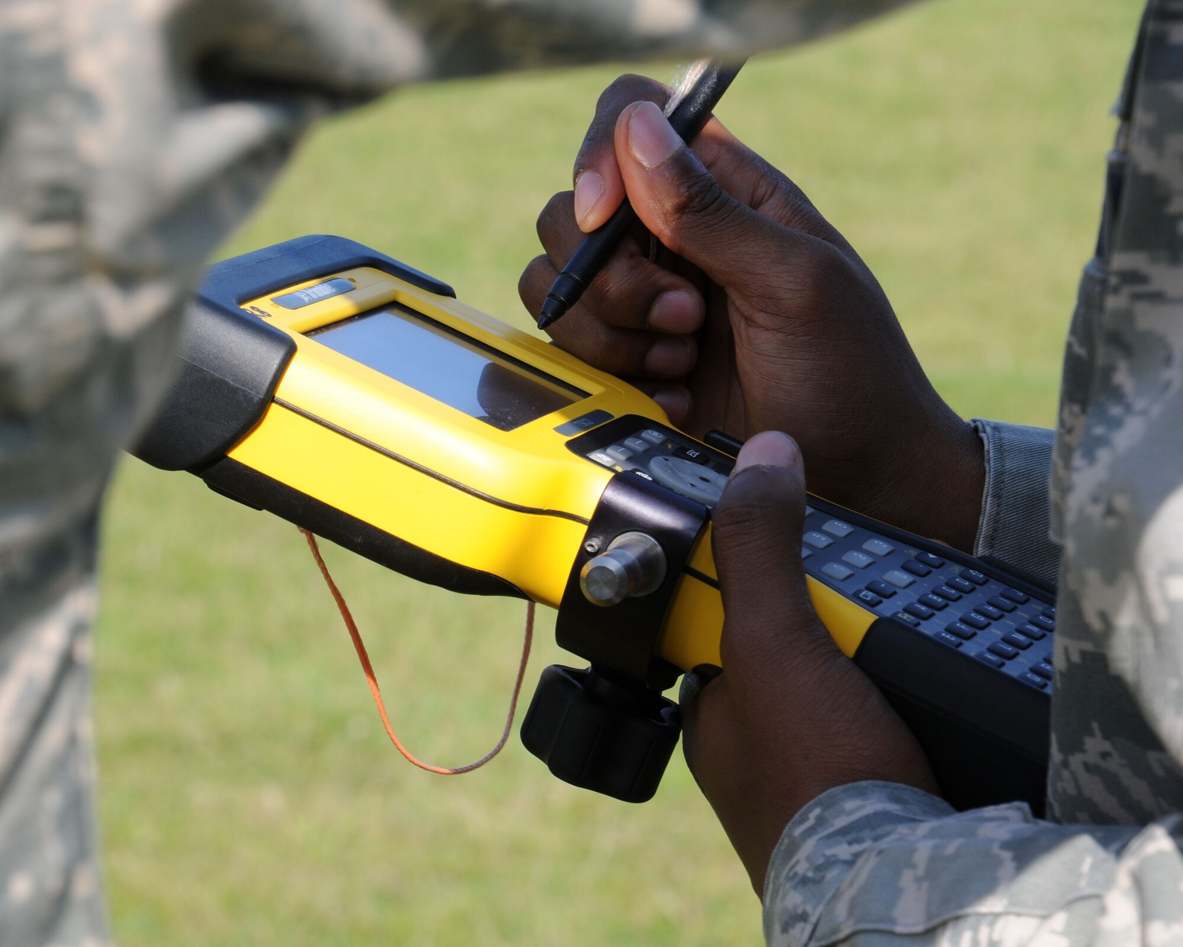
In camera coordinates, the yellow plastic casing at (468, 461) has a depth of 487 millimeters.
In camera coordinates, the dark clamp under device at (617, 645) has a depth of 483 millimeters.
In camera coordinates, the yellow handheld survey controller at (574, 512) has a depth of 489 millimeters.
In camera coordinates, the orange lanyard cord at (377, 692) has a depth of 539 millimeters.
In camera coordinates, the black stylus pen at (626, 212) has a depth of 597 millimeters.
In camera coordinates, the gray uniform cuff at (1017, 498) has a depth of 600 millimeters.
